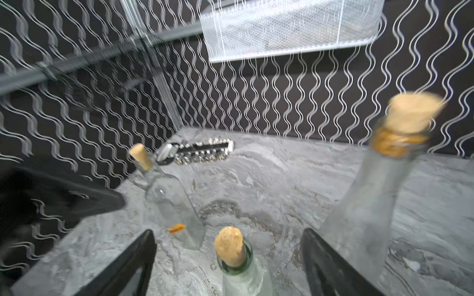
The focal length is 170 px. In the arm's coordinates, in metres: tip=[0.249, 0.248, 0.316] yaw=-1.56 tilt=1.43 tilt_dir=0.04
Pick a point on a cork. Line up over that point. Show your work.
Cork: pixel (413, 108)
Going straight down, the gripper lands at: (245, 278)
Error right in the picture: about 0.120 m
Error up in the picture: about 0.046 m
Picture right, in the arm's axes = (cos(yaw), sin(yaw)) = (cos(-1.56), sin(-1.56)) = (0.011, -1.000)
Picture up, in the arm's axes = (-sin(yaw), cos(yaw)) = (1.000, 0.011)
Move = error right * picture right + error up * picture up = 0.120 * (0.011, -1.000) + 0.046 * (1.000, 0.011) = (0.047, -0.119) m
Goal = tip + move = (0.249, 0.248) + (0.047, -0.119) = (0.296, 0.129) m
Length of the move = sqrt(0.047^2 + (-0.119)^2) = 0.128 m
Lined up to begin with (within 0.02 m)? 0.128 >= 0.02, so no
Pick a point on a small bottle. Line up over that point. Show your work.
Small bottle: pixel (171, 212)
Going straight down, the gripper lands at: (245, 278)
Error right in the picture: about -0.144 m
Error up in the picture: about 0.137 m
Picture right, in the arm's axes = (cos(yaw), sin(yaw)) = (cos(-1.56), sin(-1.56)) = (0.011, -1.000)
Picture up, in the arm's axes = (-sin(yaw), cos(yaw)) = (1.000, 0.011)
Move = error right * picture right + error up * picture up = -0.144 * (0.011, -1.000) + 0.137 * (1.000, 0.011) = (0.135, 0.146) m
Goal = tip + move = (0.249, 0.248) + (0.135, 0.146) = (0.384, 0.394) m
Length of the move = sqrt(0.135^2 + 0.146^2) = 0.199 m
Lined up to begin with (within 0.02 m)? 0.199 >= 0.02, so no
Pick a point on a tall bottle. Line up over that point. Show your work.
Tall bottle: pixel (354, 229)
Going straight down, the gripper lands at: (245, 278)
Error right in the picture: about 0.110 m
Error up in the picture: about 0.045 m
Picture right, in the arm's axes = (cos(yaw), sin(yaw)) = (cos(-1.56), sin(-1.56)) = (0.011, -1.000)
Picture up, in the arm's axes = (-sin(yaw), cos(yaw)) = (1.000, 0.011)
Move = error right * picture right + error up * picture up = 0.110 * (0.011, -1.000) + 0.045 * (1.000, 0.011) = (0.046, -0.110) m
Goal = tip + move = (0.249, 0.248) + (0.046, -0.110) = (0.295, 0.138) m
Length of the move = sqrt(0.046^2 + (-0.110)^2) = 0.119 m
Lined up to begin with (within 0.02 m)? 0.119 >= 0.02, so no
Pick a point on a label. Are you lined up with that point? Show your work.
Label: pixel (178, 227)
Going straight down, the gripper lands at: (245, 278)
Error right in the picture: about -0.148 m
Error up in the picture: about 0.136 m
Picture right, in the arm's axes = (cos(yaw), sin(yaw)) = (cos(-1.56), sin(-1.56)) = (0.011, -1.000)
Picture up, in the arm's axes = (-sin(yaw), cos(yaw)) = (1.000, 0.011)
Move = error right * picture right + error up * picture up = -0.148 * (0.011, -1.000) + 0.136 * (1.000, 0.011) = (0.134, 0.149) m
Goal = tip + move = (0.249, 0.248) + (0.134, 0.149) = (0.383, 0.397) m
Length of the move = sqrt(0.134^2 + 0.149^2) = 0.200 m
Lined up (within 0.02 m)? 0.200 >= 0.02, so no
